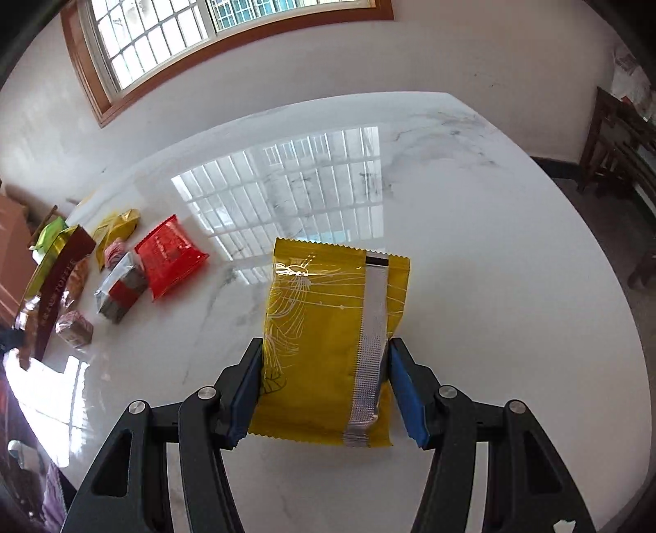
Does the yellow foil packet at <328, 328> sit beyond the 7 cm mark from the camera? yes
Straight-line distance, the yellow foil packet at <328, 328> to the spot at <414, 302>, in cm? About 6.4 cm.
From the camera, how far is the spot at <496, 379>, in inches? Somewhere near 4.2 in.
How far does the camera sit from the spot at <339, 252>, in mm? 114 mm or so.
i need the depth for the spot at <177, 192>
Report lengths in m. That's 0.300 m.
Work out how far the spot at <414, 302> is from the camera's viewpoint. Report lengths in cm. The spot at <414, 302> sits about 14.2 cm away.
